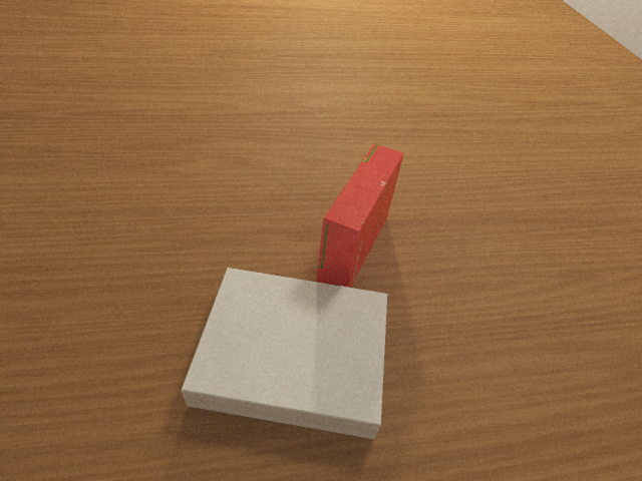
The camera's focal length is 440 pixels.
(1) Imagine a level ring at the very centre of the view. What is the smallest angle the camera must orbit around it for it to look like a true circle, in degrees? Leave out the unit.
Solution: 43
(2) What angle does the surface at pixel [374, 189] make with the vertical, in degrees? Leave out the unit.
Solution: 89
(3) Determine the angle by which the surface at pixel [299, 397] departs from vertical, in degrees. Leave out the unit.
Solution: 90
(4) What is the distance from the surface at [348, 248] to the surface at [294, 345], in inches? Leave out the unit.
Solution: 3.5
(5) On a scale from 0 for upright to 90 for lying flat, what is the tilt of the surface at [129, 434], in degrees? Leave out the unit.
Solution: 90
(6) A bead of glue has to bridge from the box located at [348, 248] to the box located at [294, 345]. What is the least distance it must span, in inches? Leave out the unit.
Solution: 0.4
